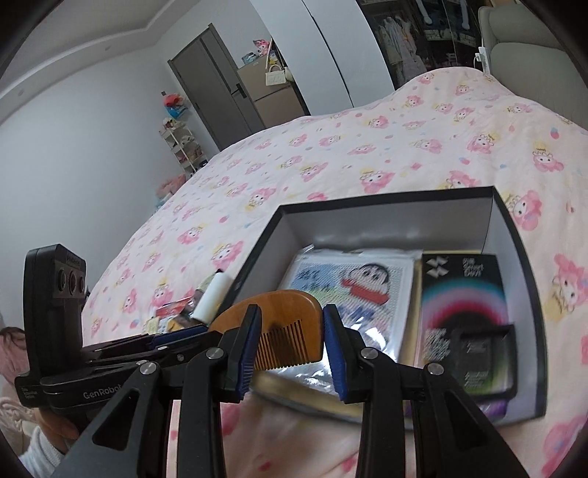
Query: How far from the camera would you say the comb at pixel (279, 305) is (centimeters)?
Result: Roughly 13.2 centimeters.
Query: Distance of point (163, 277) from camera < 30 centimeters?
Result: No.
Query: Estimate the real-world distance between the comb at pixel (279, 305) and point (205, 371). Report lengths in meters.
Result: Roughly 0.070 meters.
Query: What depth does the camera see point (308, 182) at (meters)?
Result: Roughly 0.549 meters.
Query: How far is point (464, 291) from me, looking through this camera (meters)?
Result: Roughly 0.186 meters.
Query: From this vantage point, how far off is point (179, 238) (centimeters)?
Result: Roughly 64.4 centimeters.
